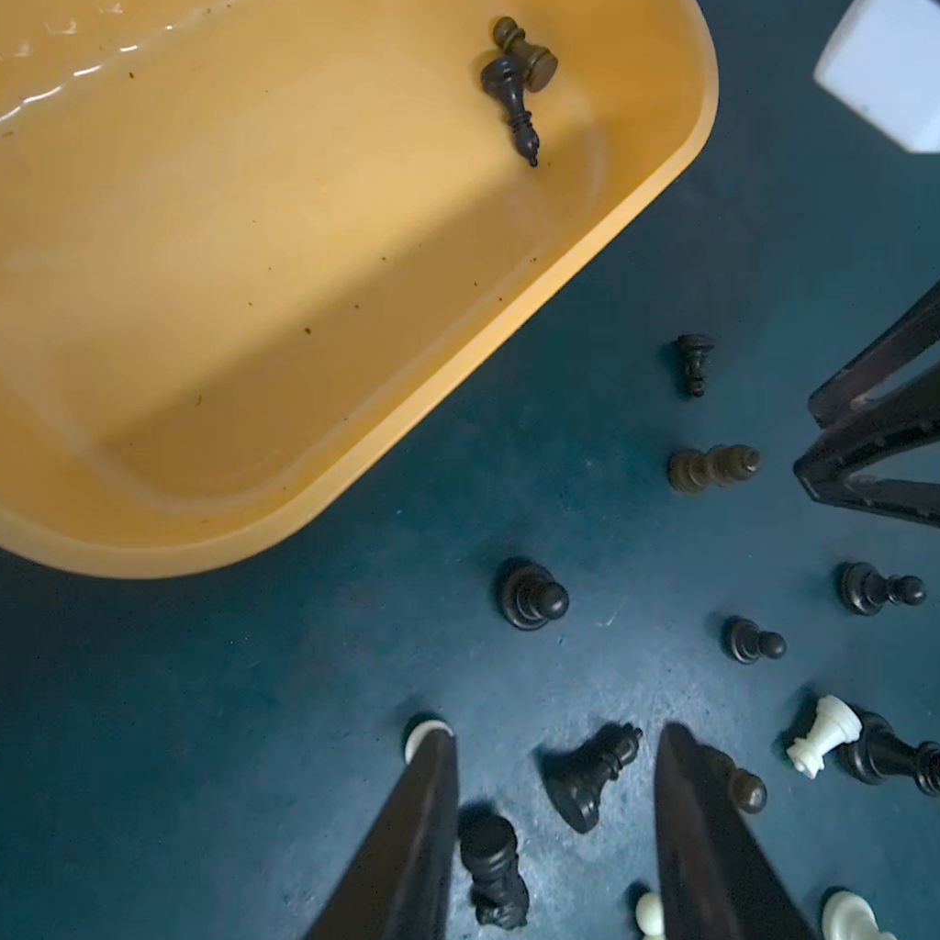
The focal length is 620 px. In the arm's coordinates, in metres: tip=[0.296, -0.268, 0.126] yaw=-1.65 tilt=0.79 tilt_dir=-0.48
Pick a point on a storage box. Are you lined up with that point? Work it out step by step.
Storage box: at (159, 270)
Spot straight below the gripper: (425, 679)
Gap right in the picture ≈ -0.087 m
Gap up in the picture ≈ 0.116 m
Picture right, in the arm's axes = (cos(yaw), sin(yaw)) = (cos(-1.65), sin(-1.65)) = (-0.079, -0.997)
Picture up, in the arm's axes = (-sin(yaw), cos(yaw)) = (0.997, -0.079)
Move = gap right · picture right + gap up · picture up = -0.087 · (-0.079, -0.997) + 0.116 · (0.997, -0.079) = (0.123, 0.078) m
New position = tip + move = (0.296, -0.268) + (0.123, 0.078) = (0.419, -0.190) m
Distance to move = √(0.123² + 0.078²) = 0.146 m
Lined up (within 0.02 m)? 0.146 ≥ 0.02, so no
